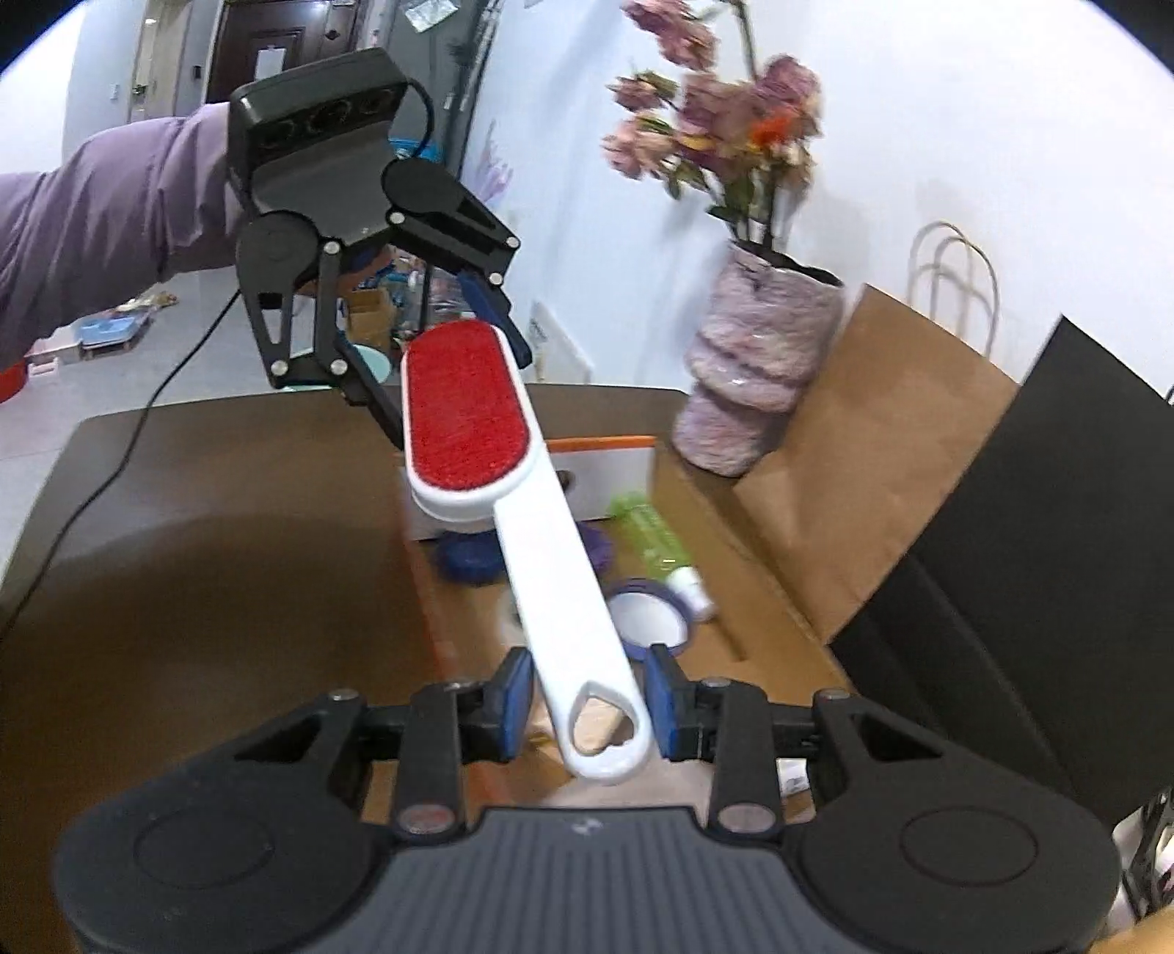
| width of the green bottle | 3.6 cm |
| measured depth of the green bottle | 42.7 cm |
